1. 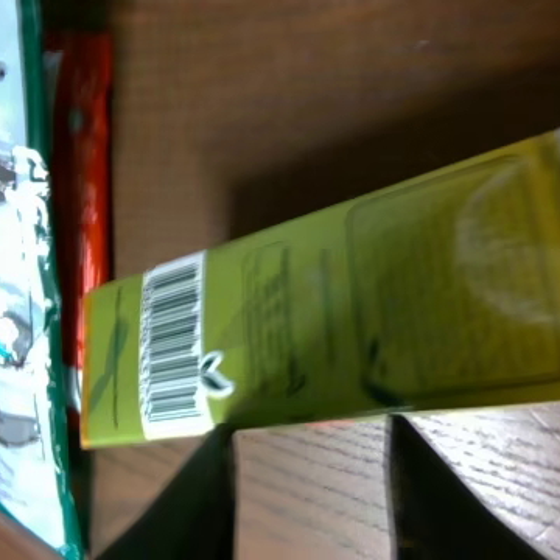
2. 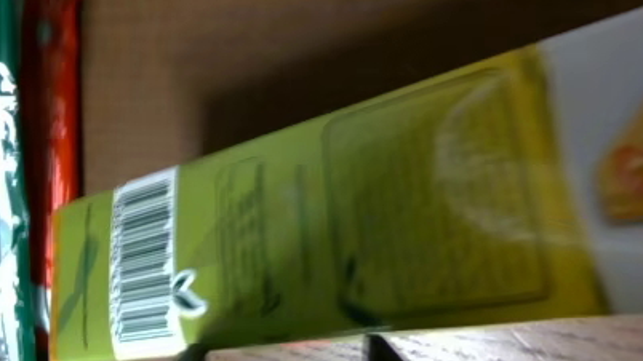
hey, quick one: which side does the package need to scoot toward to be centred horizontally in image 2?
Left
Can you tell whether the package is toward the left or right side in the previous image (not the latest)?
Right
